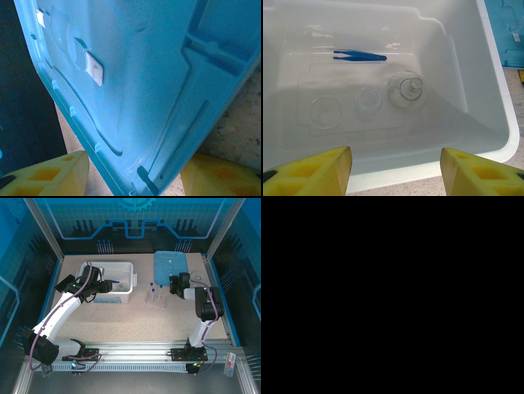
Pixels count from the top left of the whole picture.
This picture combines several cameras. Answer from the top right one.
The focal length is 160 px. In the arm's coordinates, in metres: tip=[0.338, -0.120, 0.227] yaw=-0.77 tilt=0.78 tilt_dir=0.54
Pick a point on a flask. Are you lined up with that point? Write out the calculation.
Flask: pixel (406, 89)
Spot straight below the gripper: (367, 146)
Error right in the picture ~ 0.054 m
Error up in the picture ~ 0.094 m
Picture right, in the arm's axes = (cos(yaw), sin(yaw)) = (cos(-0.77), sin(-0.77)) = (0.718, -0.696)
Picture up, in the arm's axes = (-sin(yaw), cos(yaw)) = (0.696, 0.718)
Move = error right * picture right + error up * picture up = 0.054 * (0.718, -0.696) + 0.094 * (0.696, 0.718) = (0.104, 0.030) m
Target = tip + move = (0.338, -0.120) + (0.104, 0.030) = (0.442, -0.090) m
Length of the move = sqrt(0.104**2 + 0.030**2) = 0.108 m
Lined up (within 0.02 m)? 0.108 >= 0.02, so no
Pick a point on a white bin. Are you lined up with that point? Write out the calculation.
White bin: pixel (491, 94)
Spot straight below the gripper: (367, 146)
Error right in the picture ~ 0.128 m
Error up in the picture ~ 0.063 m
Picture right, in the arm's axes = (cos(yaw), sin(yaw)) = (cos(-0.77), sin(-0.77)) = (0.718, -0.696)
Picture up, in the arm's axes = (-sin(yaw), cos(yaw)) = (0.696, 0.718)
Move = error right * picture right + error up * picture up = 0.128 * (0.718, -0.696) + 0.063 * (0.696, 0.718) = (0.136, -0.044) m
Target = tip + move = (0.338, -0.120) + (0.136, -0.044) = (0.474, -0.164) m
Length of the move = sqrt(0.136**2 + (-0.044)**2) = 0.143 m
Lined up (within 0.02 m)? 0.143 >= 0.02, so no
